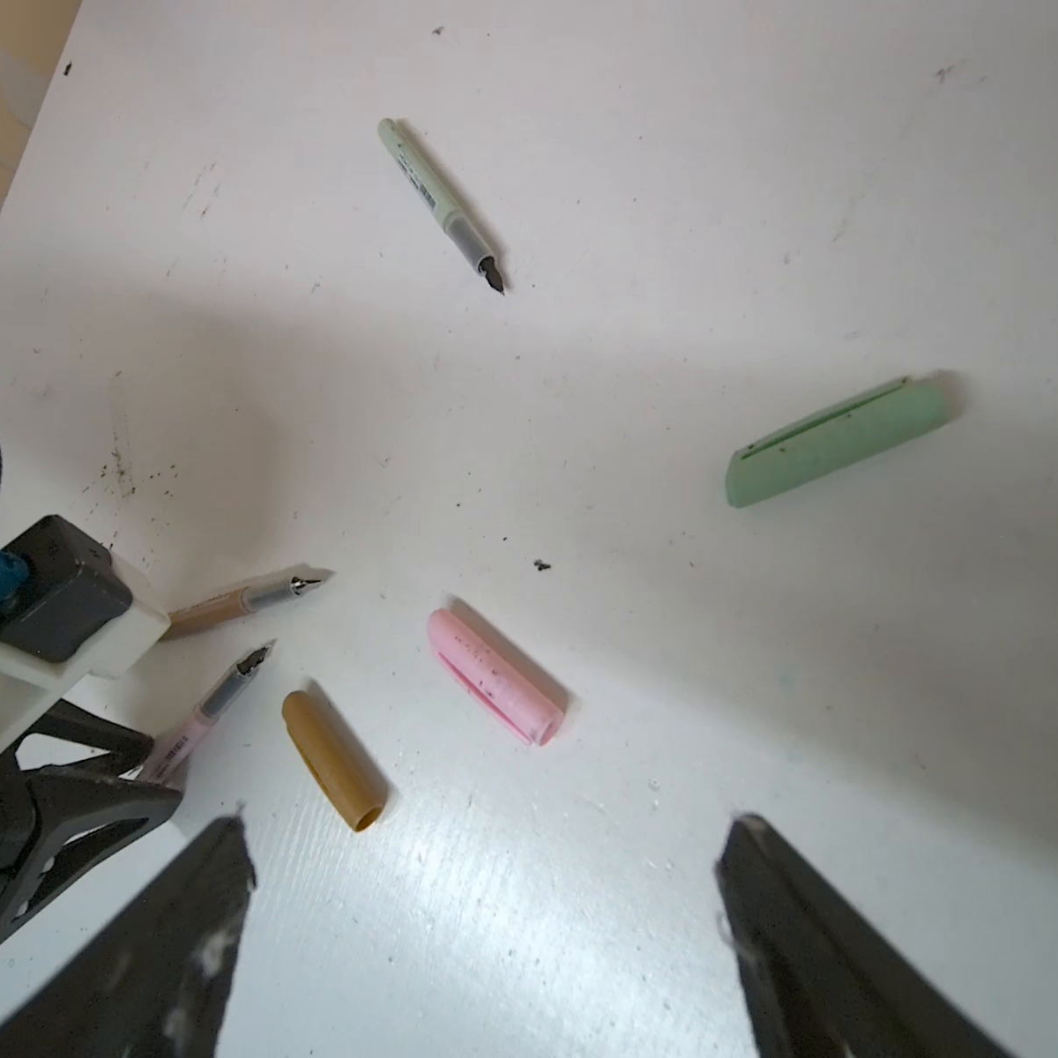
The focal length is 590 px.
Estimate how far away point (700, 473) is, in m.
0.195
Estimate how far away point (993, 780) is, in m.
0.146
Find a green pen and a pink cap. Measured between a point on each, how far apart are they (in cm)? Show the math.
Green pen: pixel (435, 202), depth ≈ 26.7 cm
Pink cap: pixel (496, 679), depth ≈ 19.9 cm
Gap across the image ≈ 18.5 cm
Depth gap = 26.7 - 19.9 = 6.8 cm
Straight-line distance = sqrt(gap across the image^2 + depth gap^2) = sqrt(18.5^2 + 6.8^2) = 19.7 cm
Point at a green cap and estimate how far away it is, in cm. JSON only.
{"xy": [840, 439], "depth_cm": 17.1}
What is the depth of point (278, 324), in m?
0.315
